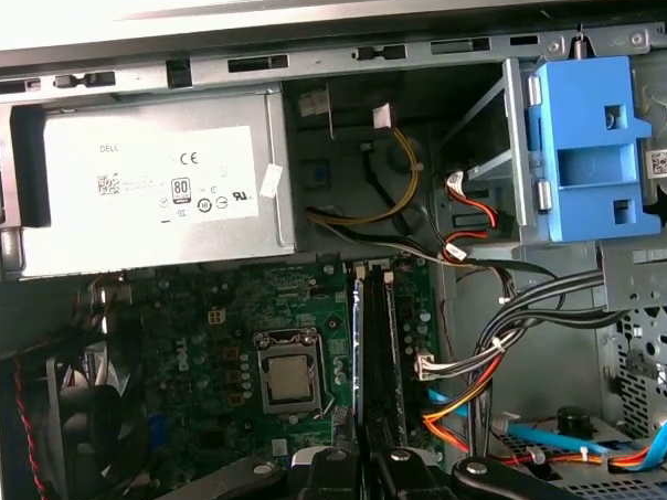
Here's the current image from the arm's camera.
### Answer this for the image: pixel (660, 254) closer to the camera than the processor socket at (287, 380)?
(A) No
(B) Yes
B

